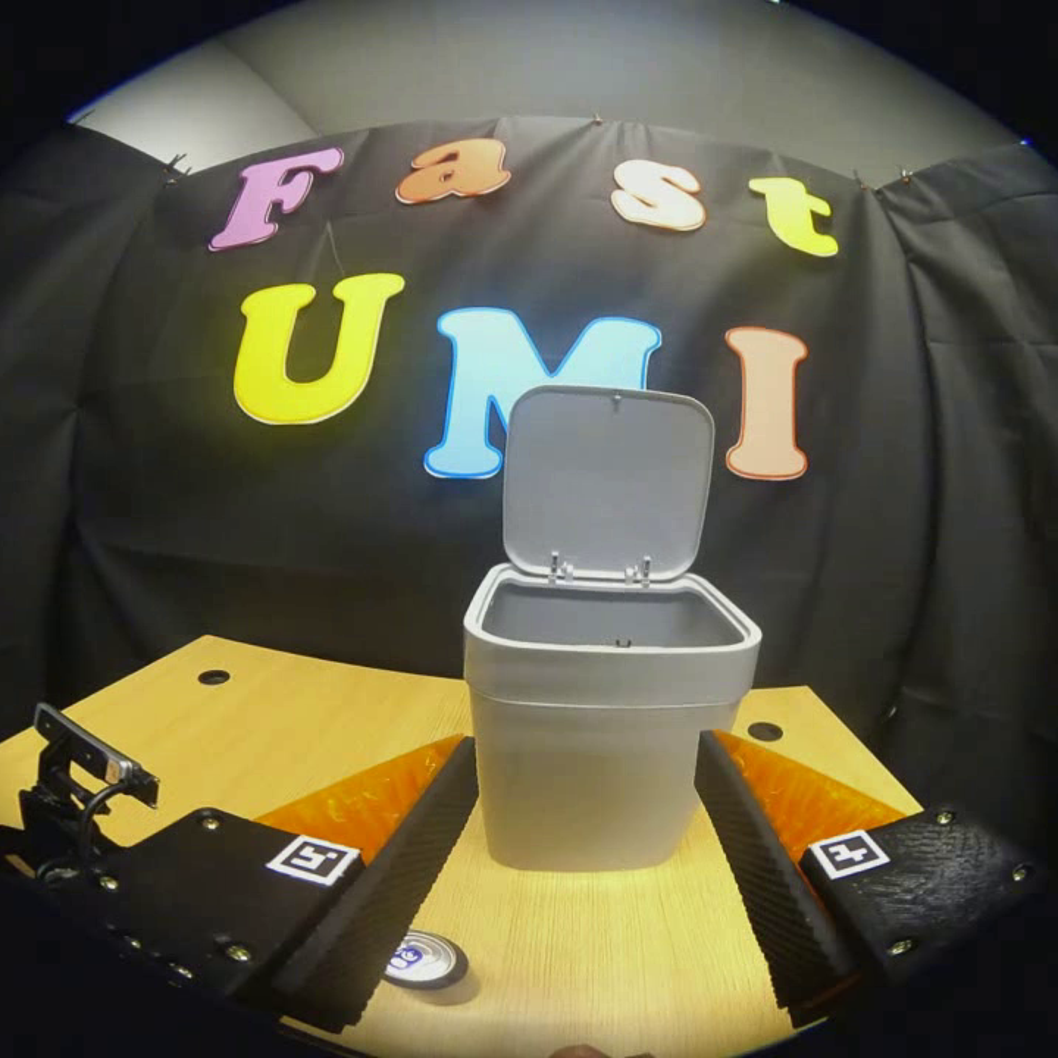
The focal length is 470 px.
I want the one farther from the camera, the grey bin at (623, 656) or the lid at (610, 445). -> lid
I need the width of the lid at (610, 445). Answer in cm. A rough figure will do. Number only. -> 19
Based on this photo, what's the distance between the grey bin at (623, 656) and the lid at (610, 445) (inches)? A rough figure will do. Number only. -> 9
